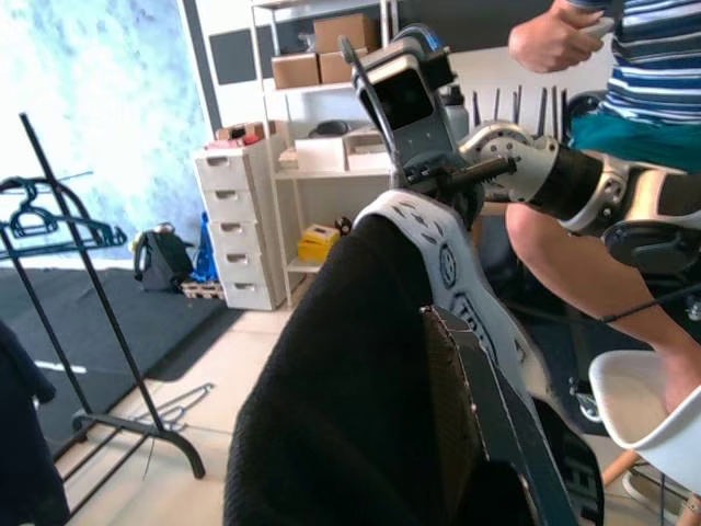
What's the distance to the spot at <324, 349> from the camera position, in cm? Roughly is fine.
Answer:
About 10 cm
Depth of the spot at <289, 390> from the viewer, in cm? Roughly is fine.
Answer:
About 8 cm
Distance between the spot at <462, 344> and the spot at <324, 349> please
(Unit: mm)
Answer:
About 29 mm
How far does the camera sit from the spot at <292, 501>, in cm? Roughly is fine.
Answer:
About 7 cm
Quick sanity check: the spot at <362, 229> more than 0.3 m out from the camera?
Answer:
No
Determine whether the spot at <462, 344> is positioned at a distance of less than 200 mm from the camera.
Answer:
Yes
